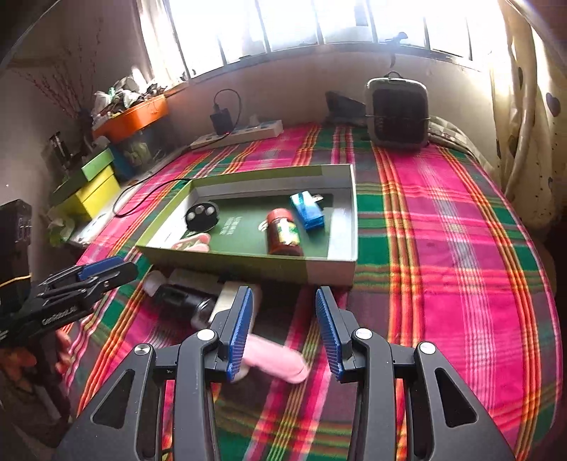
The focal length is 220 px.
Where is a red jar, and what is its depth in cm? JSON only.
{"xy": [284, 232], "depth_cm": 19.2}
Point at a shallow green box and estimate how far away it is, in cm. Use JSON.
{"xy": [248, 265], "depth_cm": 18.0}
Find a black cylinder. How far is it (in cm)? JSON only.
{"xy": [184, 301], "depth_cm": 16.9}
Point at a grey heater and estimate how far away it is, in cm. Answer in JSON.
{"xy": [397, 112], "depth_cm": 29.0}
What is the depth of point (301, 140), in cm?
43.6
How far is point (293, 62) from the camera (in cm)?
42.5
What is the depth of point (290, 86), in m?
0.473
